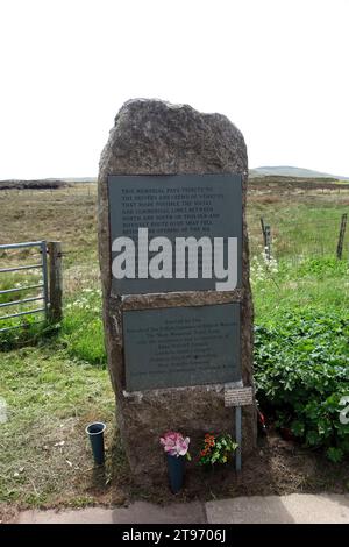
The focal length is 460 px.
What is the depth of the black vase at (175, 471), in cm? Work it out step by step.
Endpoints: (174, 455), (177, 492)
True size: about 27.8 cm
Size in the image = sqrt((177 - 174)^2 + (492 - 455)^2) = 37 px
Distance from the camera = focal length * true size / size in the image = 460 * 27.8 / 37 = 345.6 cm
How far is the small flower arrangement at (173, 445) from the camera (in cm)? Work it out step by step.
Endpoints: (159, 442), (190, 442)
True size: about 22.4 cm
Size in the image = 190 - 159 = 31 px
Distance from the camera = focal length * true size / size in the image = 460 * 22.4 / 31 = 332.4 cm
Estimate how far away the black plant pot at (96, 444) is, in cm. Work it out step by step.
Endpoints: (97, 421), (96, 465)
True size: about 34.7 cm
Size in the image = sqrt((97 - 96)^2 + (465 - 421)^2) = 44 px
Distance from the camera = focal length * true size / size in the image = 460 * 34.7 / 44 = 362.8 cm
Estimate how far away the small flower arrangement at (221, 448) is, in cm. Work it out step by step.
Endpoints: (200, 449), (236, 449)
True size: about 27.5 cm
Size in the image = 236 - 200 = 36 px
Distance from the camera = focal length * true size / size in the image = 460 * 27.5 / 36 = 351.4 cm
